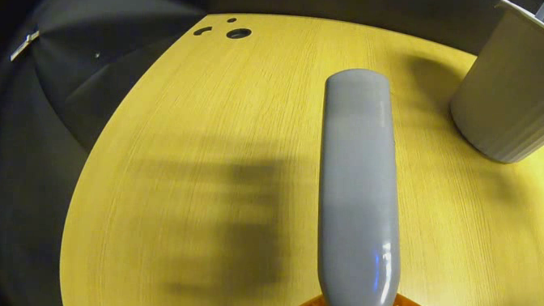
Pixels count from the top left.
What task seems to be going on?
A smooth grey object is being handled over a table.

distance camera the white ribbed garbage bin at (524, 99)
19.8 centimetres

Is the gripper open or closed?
It looks closed around something, though only its orange tips are in view.

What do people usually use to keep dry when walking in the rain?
An umbrella or raincoat

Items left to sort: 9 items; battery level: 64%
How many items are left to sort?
There are 9 items left to sort.

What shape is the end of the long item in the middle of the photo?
Rounded

